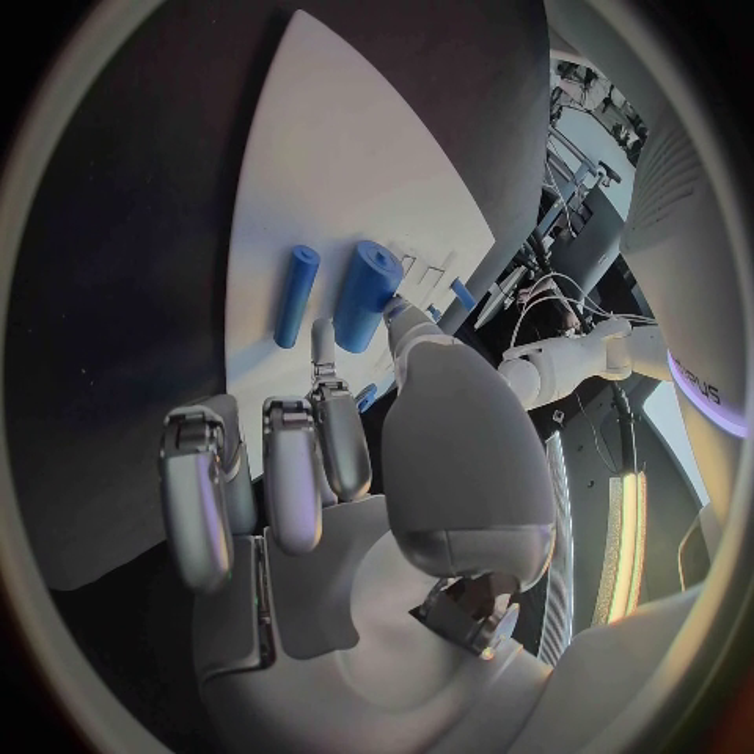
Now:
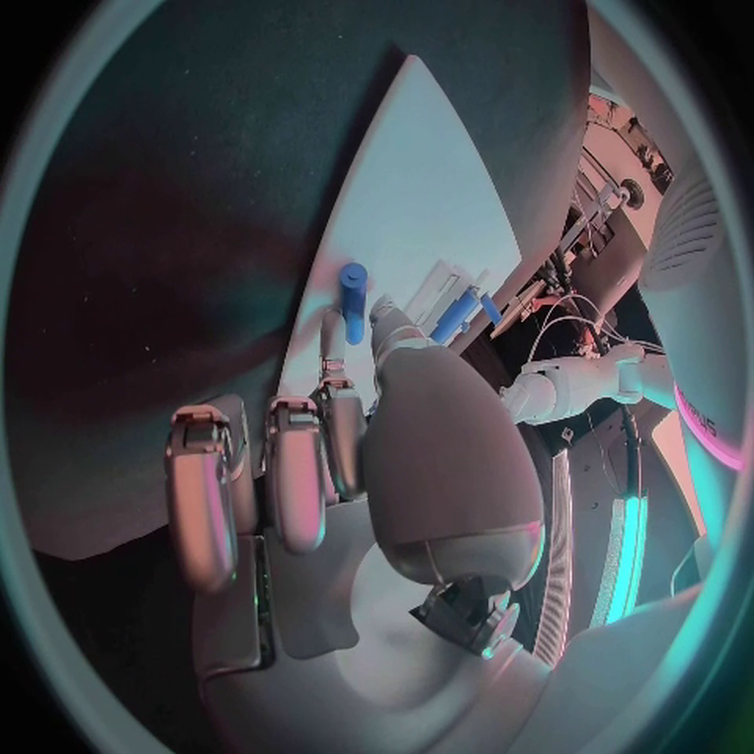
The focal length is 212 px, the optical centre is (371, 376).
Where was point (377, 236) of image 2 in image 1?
[304, 220]
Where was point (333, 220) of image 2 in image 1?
[247, 209]
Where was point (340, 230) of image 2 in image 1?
[256, 218]
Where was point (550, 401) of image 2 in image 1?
[534, 385]
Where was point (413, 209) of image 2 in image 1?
[344, 185]
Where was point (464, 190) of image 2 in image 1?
[407, 160]
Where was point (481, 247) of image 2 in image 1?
[442, 226]
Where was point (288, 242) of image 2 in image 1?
[204, 242]
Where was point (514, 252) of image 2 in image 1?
[484, 232]
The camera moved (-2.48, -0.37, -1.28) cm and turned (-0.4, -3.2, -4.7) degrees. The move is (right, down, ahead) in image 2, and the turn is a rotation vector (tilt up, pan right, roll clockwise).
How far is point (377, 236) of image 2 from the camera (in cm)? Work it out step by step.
In image 1: (304, 220)
Lens distortion: too large to triangulate
Depth ~ 10.0 cm
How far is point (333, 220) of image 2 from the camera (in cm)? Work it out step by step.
In image 1: (247, 209)
Lens distortion: too large to triangulate
Depth ~ 8.0 cm
